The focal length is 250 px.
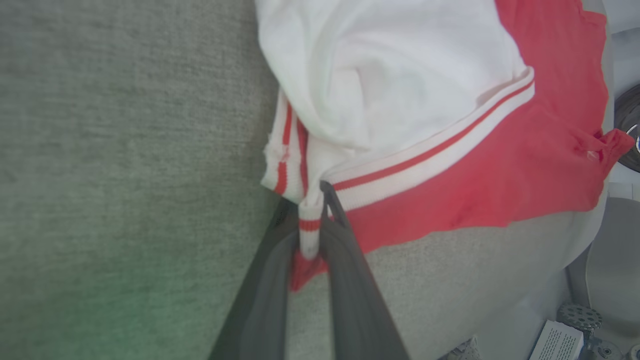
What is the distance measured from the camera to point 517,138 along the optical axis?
0.170 meters

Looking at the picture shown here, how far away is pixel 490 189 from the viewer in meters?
0.167

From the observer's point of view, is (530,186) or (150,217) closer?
(150,217)

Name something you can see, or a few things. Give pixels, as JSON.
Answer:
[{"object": "printed white sheet", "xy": [554, 342]}, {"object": "white sleeve", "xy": [400, 75]}]

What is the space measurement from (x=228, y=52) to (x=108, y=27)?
0.105 feet

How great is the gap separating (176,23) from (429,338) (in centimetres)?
23.2

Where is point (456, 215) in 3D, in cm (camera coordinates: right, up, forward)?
(8.5, -2.8, 15.0)

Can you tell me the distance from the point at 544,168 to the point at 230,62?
261 millimetres

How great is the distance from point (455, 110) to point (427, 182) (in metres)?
0.039

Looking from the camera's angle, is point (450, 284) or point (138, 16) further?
point (450, 284)

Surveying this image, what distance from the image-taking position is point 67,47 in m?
0.062

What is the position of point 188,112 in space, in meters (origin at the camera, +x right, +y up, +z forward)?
(-0.040, 0.018, 0.076)

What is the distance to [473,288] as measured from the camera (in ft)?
0.627

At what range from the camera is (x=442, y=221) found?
0.143 meters

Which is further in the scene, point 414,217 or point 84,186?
point 414,217

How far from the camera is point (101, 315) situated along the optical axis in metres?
0.073

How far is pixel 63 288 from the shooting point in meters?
0.067

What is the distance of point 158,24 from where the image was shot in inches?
2.77
